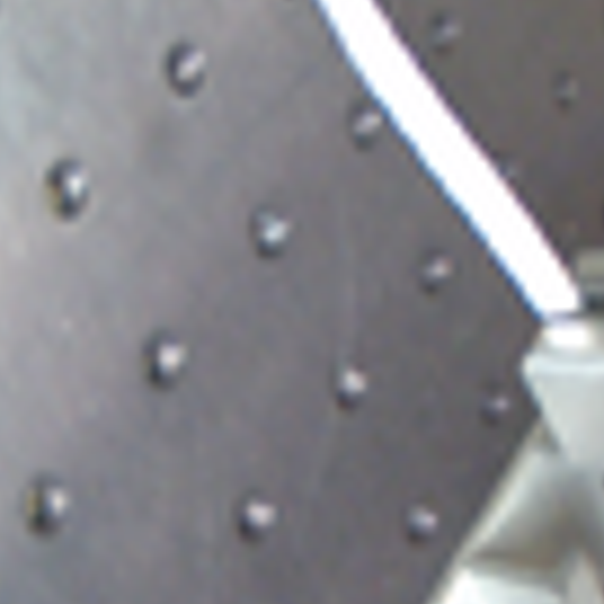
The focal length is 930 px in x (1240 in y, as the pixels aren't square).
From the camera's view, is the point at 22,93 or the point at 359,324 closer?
the point at 22,93

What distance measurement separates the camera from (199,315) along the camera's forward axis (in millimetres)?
140

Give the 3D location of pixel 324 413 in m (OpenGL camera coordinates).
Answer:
(0.004, -0.014, -0.151)

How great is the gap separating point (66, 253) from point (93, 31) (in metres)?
0.025

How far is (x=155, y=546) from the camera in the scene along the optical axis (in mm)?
134

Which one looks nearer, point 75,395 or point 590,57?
point 75,395

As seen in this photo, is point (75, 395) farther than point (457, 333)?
No

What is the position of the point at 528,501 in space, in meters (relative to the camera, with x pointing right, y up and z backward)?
(0.042, -0.028, -0.168)

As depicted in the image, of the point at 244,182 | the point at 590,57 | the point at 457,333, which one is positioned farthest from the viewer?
the point at 590,57

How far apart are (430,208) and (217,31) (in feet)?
0.153

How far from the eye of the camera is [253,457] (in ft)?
0.472

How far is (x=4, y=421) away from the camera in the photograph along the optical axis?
0.123 m

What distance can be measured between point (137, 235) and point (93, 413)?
2.0 centimetres

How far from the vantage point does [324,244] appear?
0.153 metres

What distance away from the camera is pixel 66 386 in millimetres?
128

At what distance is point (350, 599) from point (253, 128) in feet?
0.198

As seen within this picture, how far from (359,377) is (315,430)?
0.43 inches

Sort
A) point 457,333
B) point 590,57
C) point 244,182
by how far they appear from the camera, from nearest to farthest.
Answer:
point 244,182
point 457,333
point 590,57

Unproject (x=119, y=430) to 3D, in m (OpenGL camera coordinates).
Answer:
(-0.026, -0.014, -0.132)

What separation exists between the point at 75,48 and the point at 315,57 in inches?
1.64

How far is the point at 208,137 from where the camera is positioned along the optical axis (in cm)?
14.2

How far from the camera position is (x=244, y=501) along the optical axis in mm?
143

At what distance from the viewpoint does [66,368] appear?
0.421 feet
